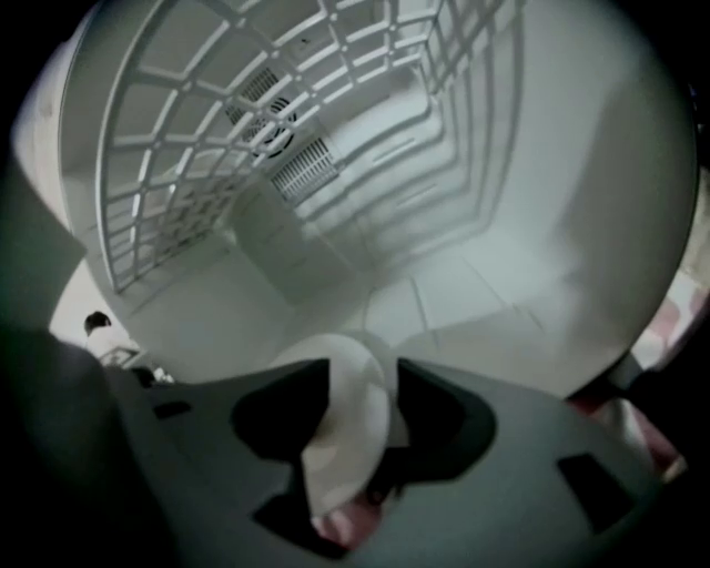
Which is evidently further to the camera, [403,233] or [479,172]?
[403,233]

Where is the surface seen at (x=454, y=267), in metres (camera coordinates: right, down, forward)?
(0.100, -0.013, 0.161)

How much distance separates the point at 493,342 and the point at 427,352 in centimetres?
4.6

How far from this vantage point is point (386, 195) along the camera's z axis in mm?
189

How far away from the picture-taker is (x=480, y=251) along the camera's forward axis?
6.02 inches

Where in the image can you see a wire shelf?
(200, 133)

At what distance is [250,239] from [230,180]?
0.12 metres

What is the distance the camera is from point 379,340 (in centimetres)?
14.7

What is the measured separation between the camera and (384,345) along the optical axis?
0.14 meters

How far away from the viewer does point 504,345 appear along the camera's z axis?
0.08m

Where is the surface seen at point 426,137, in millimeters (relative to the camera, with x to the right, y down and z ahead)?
(76, -159, 144)

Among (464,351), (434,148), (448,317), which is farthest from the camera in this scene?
(434,148)

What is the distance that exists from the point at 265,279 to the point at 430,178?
29.2cm

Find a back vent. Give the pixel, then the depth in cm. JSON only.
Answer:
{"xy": [300, 168], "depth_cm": 18.2}

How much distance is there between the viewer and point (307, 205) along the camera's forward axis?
0.21m

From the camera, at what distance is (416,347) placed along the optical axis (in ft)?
0.40

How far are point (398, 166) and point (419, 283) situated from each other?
0.445 feet

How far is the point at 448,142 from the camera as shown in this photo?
0.465 feet

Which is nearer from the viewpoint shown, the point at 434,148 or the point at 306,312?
the point at 434,148
